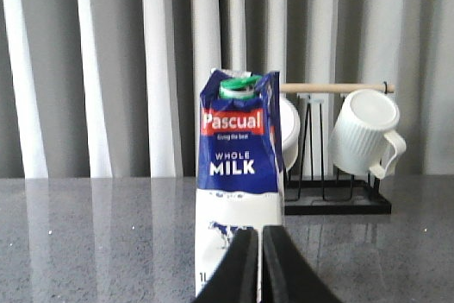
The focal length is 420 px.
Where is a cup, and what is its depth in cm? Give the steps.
Position in the image: (364, 133)
Edges: (355, 175), (386, 96)
Apparent size = √((386 − 355)² + (175 − 96)²) = 85 px
Real size ≈ 12.0 cm
Depth = focal length × real size ÷ apparent size = 420 × 12.0 ÷ 85 = 59.3 cm
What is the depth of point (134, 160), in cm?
80.1
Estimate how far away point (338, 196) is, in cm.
67.1
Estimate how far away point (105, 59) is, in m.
0.734
